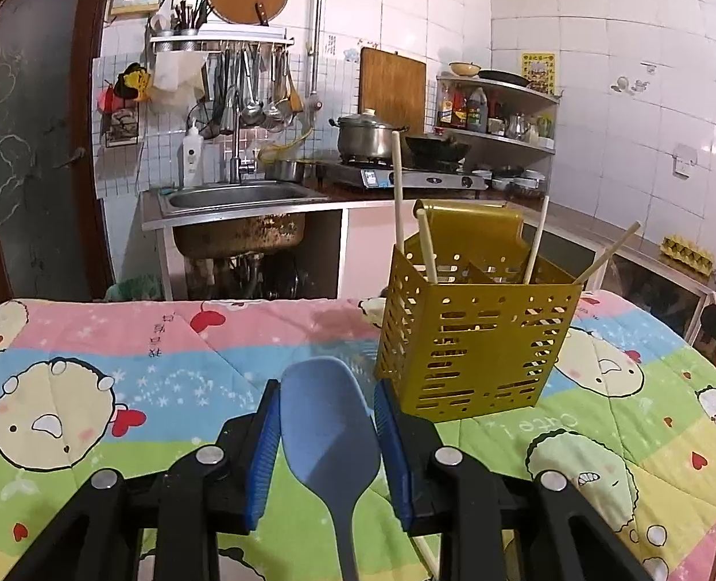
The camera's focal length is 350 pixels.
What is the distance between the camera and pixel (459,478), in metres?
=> 0.066
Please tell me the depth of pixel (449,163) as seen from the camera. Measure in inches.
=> 59.4
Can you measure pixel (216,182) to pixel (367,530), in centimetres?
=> 140.3
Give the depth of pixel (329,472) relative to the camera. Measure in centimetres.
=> 9.6
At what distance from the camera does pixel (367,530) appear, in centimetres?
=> 18.4
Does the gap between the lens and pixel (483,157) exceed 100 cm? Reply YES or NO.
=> YES.
